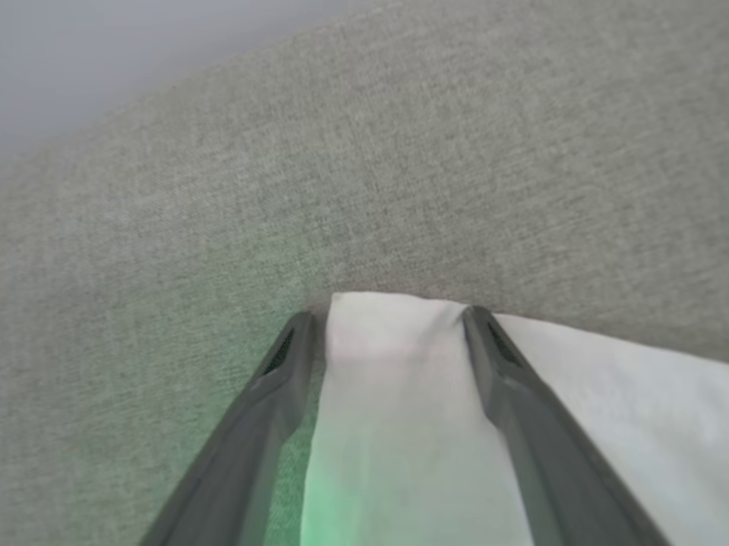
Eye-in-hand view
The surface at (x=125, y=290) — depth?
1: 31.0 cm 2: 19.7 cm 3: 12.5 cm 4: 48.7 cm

3: 12.5 cm

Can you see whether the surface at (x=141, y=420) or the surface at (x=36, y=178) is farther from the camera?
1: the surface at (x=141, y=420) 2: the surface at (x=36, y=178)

2: the surface at (x=36, y=178)

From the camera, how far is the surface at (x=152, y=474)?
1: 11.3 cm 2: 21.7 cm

1: 11.3 cm

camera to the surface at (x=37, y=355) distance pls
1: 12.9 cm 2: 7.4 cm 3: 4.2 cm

1: 12.9 cm

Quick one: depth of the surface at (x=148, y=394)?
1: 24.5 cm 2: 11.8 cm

2: 11.8 cm

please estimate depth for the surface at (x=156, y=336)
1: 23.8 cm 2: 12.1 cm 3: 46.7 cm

2: 12.1 cm

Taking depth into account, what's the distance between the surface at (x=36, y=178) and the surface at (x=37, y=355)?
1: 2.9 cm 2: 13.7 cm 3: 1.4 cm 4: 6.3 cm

4: 6.3 cm

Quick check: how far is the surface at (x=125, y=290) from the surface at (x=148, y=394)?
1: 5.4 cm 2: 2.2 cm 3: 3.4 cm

3: 3.4 cm

